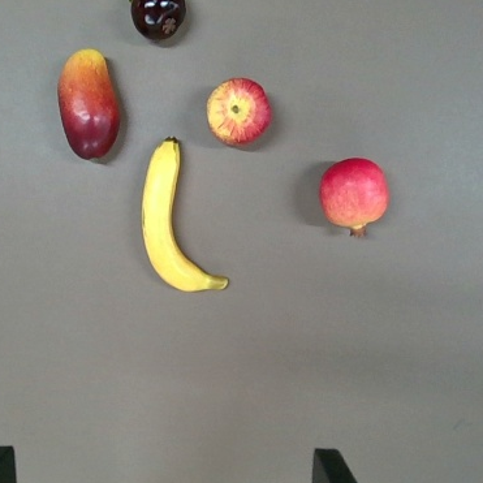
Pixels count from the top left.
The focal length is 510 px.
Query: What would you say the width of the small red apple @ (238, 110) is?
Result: roughly 6.9 centimetres
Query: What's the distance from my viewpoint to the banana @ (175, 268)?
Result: roughly 60.9 centimetres
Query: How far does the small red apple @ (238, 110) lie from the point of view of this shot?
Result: roughly 54.4 centimetres
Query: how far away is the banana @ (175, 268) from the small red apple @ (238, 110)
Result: roughly 19.5 centimetres
